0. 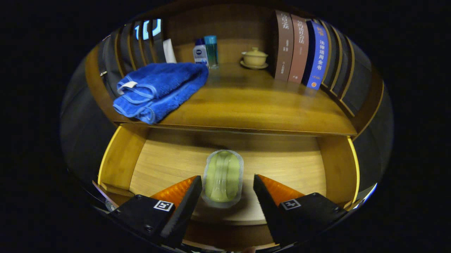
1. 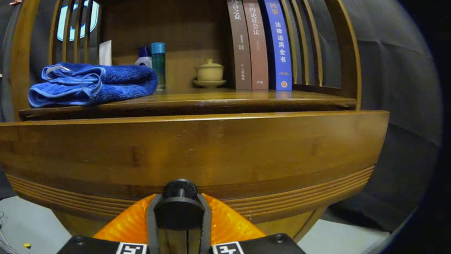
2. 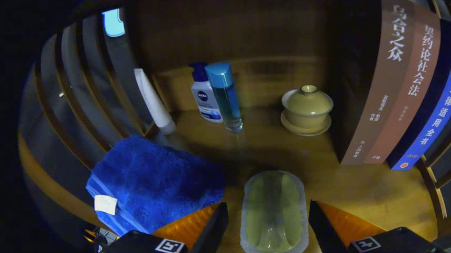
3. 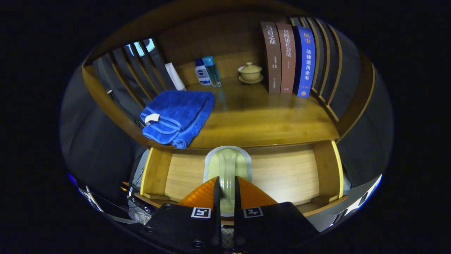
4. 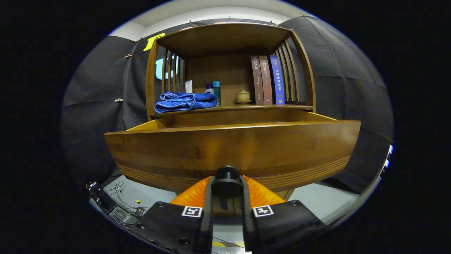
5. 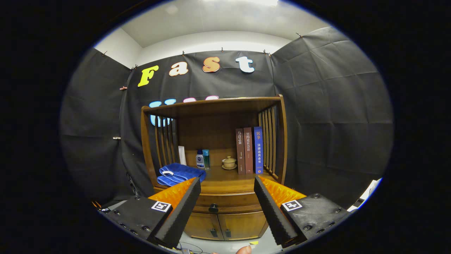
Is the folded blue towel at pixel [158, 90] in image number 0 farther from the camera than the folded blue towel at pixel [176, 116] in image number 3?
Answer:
no
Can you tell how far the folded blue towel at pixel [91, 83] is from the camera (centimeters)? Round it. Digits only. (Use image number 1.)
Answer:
17
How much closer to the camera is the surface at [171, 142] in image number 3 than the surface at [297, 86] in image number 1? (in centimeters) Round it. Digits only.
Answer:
15
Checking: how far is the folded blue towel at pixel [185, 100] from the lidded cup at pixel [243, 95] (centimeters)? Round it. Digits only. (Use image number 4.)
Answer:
30
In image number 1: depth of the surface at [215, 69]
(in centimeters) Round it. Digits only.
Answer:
43
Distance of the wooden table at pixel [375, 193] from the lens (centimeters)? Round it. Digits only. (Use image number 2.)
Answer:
14
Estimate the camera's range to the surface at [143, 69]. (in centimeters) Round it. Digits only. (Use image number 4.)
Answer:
79
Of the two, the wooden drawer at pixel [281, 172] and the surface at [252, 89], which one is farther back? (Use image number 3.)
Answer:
surface at [252, 89]
